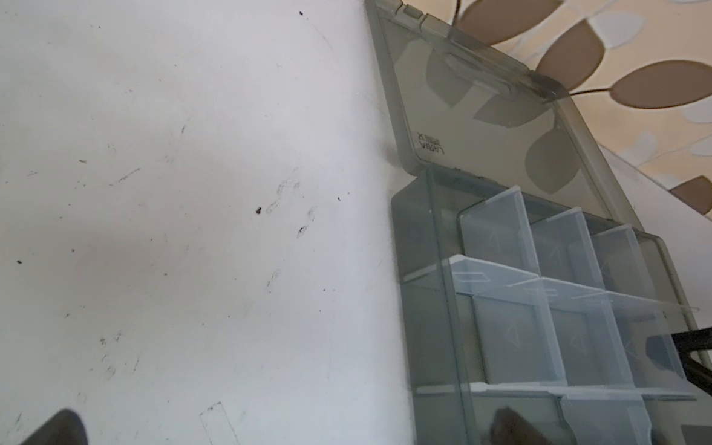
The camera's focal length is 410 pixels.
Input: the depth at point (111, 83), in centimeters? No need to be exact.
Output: 22 cm
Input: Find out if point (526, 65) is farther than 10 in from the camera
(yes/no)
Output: yes
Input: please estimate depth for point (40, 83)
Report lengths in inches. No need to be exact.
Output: 8 in
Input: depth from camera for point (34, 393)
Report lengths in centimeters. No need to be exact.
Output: 16 cm
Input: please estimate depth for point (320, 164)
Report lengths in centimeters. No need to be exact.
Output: 29 cm
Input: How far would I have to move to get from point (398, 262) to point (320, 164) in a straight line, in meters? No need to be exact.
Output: 0.09 m
